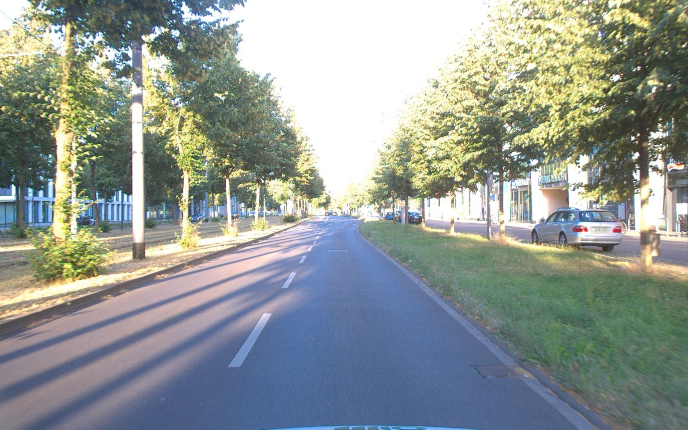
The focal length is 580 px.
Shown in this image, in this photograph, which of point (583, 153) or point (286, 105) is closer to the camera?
point (583, 153)

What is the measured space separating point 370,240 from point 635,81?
23.2m

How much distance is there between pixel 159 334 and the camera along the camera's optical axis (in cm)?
756

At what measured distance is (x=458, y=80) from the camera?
831 inches

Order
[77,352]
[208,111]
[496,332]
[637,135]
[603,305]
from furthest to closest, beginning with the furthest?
[208,111] → [637,135] → [603,305] → [496,332] → [77,352]

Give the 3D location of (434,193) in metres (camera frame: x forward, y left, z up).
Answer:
(32.01, -4.72, 0.93)

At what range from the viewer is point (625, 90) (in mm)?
10854

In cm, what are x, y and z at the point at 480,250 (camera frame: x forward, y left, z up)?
(2014, -456, -130)

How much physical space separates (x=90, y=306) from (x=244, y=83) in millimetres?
13951

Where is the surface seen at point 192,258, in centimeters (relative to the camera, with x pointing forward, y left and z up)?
(1763, 480, -138)

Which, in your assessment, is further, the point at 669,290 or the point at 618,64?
the point at 618,64

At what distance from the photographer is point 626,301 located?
8807 mm

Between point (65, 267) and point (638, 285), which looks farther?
point (65, 267)

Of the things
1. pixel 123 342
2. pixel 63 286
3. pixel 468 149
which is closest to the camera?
pixel 123 342

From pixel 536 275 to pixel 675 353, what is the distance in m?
7.03

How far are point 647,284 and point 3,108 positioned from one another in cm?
2931

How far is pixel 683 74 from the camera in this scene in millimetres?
10032

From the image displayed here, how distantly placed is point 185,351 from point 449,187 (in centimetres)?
2645

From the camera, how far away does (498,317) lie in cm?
832

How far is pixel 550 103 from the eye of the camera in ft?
38.0

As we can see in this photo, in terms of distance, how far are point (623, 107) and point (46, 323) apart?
10543mm

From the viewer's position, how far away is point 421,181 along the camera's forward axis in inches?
1233

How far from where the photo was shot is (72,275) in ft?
35.7
